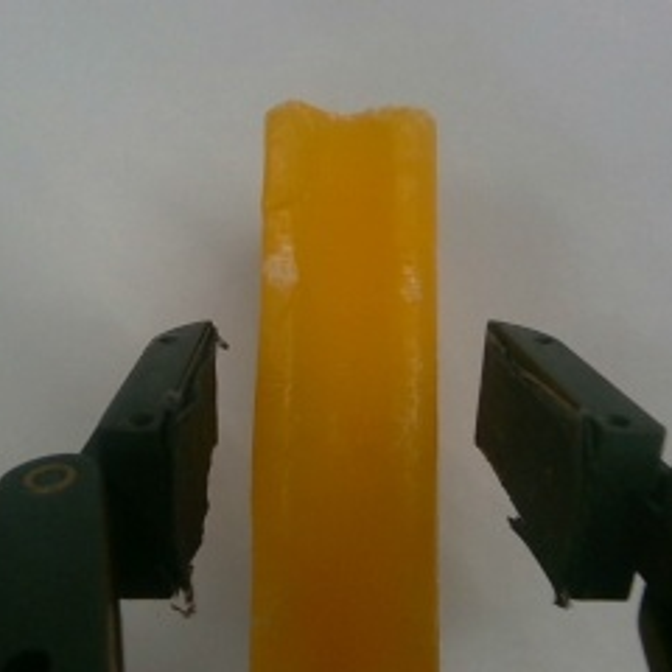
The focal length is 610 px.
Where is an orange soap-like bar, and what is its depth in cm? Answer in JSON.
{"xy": [345, 609], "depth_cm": 8.9}
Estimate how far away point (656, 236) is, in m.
0.158
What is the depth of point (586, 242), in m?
0.159
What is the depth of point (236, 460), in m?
0.159
